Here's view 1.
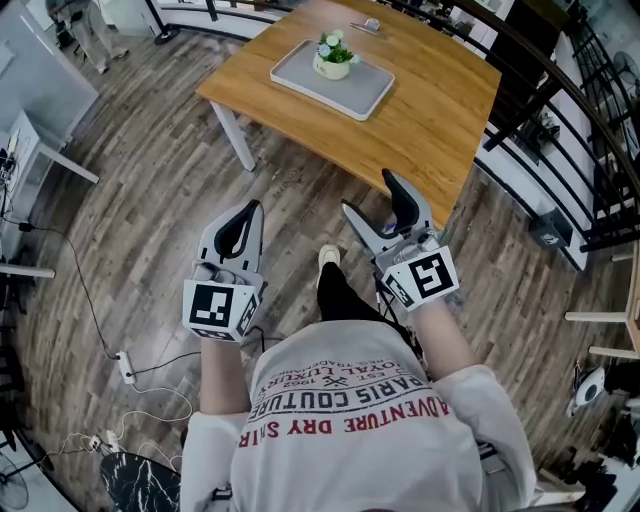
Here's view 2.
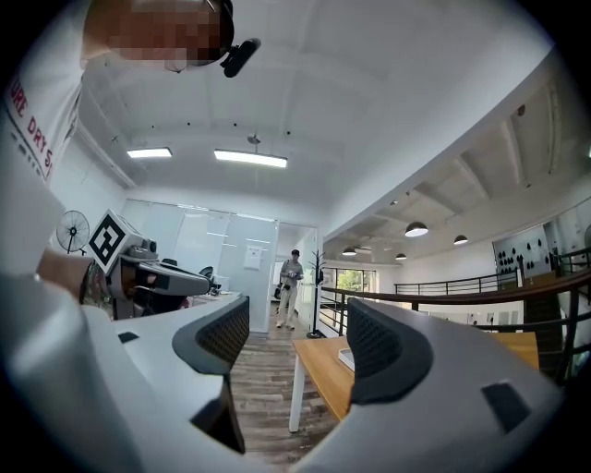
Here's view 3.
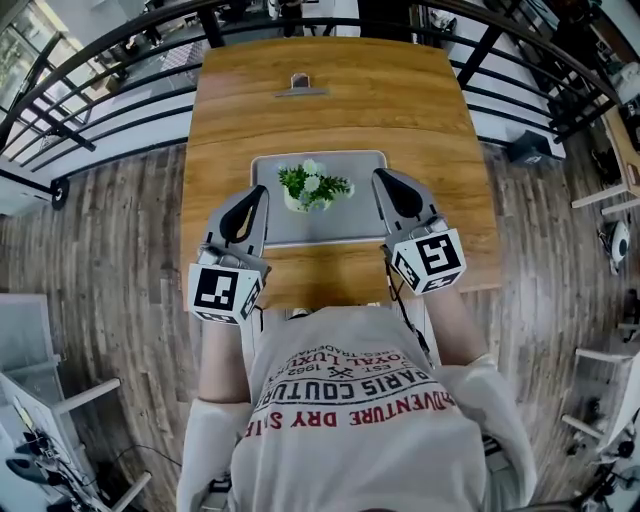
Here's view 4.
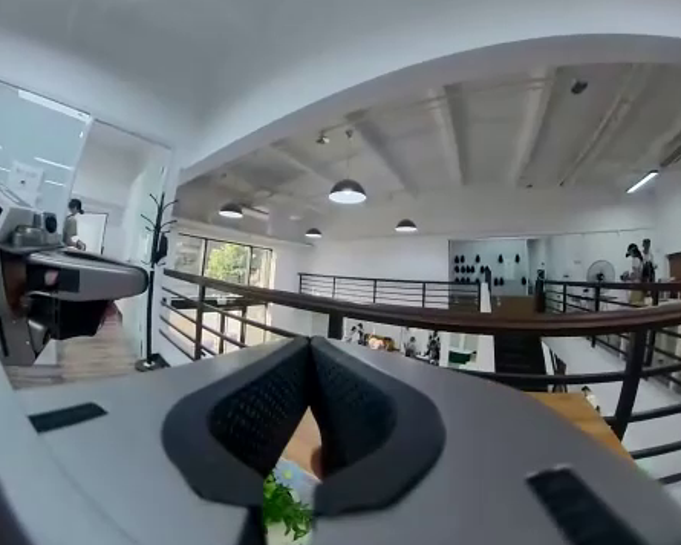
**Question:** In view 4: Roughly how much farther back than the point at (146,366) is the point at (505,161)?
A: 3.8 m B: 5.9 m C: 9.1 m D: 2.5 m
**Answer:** D

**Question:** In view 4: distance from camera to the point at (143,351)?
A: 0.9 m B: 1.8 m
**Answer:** B

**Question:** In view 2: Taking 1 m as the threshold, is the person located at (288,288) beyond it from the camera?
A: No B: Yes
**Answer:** B

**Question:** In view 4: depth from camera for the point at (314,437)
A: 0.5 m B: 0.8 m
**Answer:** A

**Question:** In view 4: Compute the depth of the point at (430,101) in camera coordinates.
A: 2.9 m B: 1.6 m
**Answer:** A

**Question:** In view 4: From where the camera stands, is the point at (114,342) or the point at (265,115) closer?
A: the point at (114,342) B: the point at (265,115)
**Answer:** B

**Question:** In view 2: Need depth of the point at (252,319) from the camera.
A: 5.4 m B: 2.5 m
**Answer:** B

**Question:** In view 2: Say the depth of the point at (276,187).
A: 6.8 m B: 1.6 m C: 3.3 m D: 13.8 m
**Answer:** C

